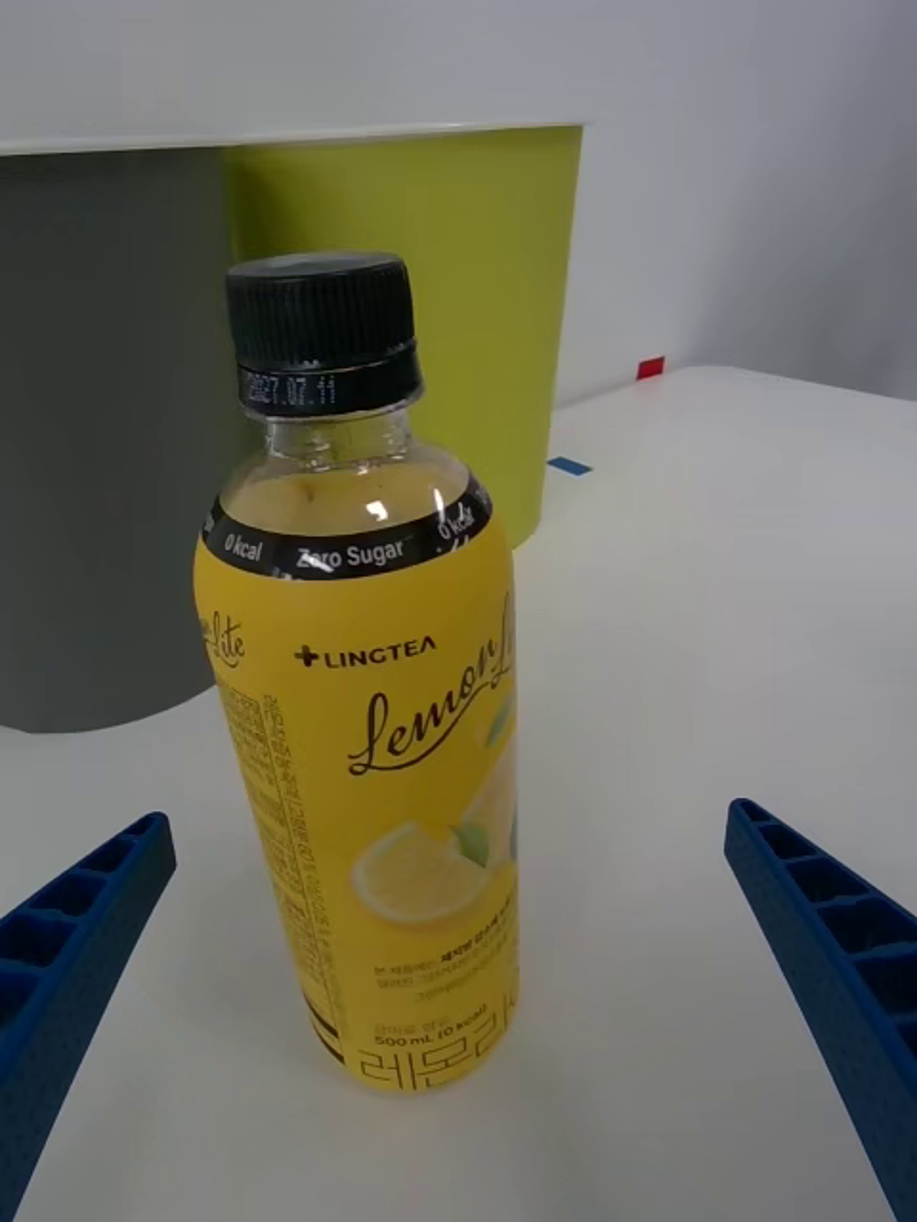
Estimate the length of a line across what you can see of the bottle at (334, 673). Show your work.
Real span ≈ 5.8 cm
Endpoints: (216, 678), (514, 666)
Span in pixels = √((514 − 216)² + (678 − 666)²) = 298 px
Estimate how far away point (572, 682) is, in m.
0.360
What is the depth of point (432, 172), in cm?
32.8
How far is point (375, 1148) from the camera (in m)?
0.194
